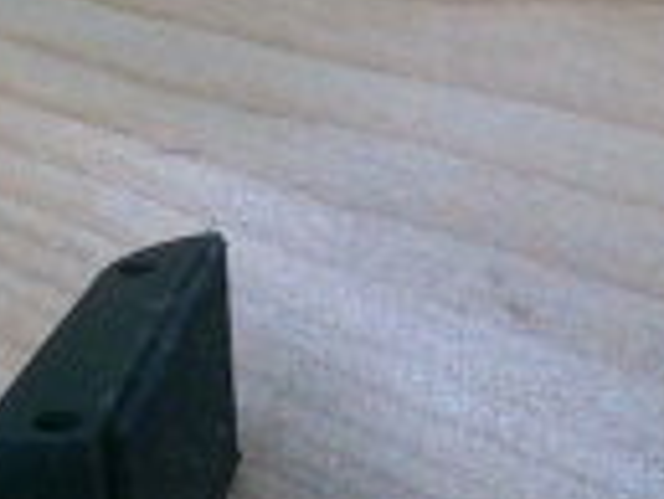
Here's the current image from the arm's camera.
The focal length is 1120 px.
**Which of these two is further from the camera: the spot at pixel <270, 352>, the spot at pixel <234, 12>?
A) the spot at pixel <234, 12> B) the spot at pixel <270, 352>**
A

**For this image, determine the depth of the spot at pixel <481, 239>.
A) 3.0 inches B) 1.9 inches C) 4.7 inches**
C

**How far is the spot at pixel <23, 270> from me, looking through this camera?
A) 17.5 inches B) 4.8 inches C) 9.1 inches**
B

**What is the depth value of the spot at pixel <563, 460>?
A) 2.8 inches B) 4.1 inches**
B

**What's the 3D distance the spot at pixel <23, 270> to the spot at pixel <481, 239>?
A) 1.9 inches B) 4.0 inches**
A

